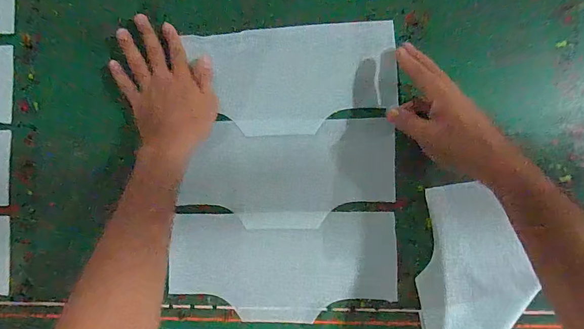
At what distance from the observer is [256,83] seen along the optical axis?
1.596ft

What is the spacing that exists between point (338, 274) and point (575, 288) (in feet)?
0.798

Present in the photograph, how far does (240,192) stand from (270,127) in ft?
0.300

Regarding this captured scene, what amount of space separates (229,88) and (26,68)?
0.297 meters

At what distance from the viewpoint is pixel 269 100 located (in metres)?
0.486

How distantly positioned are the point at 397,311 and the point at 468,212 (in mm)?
148

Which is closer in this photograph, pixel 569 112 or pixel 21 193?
pixel 569 112

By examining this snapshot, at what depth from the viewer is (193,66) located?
0.488 m

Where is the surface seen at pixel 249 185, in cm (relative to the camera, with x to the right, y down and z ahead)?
(-5.5, 2.7, 49.2)

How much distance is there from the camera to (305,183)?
1.595ft

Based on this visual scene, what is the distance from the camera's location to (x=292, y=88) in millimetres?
484

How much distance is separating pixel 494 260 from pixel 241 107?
0.358 m

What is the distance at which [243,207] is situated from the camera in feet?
1.612

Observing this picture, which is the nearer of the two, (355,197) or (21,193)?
(355,197)

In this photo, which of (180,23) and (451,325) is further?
(180,23)

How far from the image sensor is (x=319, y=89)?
48.2cm

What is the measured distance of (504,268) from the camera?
445 millimetres

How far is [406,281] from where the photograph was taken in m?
0.468

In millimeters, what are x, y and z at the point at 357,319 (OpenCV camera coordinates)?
(81, 194, 476)

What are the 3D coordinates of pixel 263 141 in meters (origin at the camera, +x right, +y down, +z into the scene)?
(-0.036, -0.029, 0.488)

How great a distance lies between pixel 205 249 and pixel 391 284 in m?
0.239
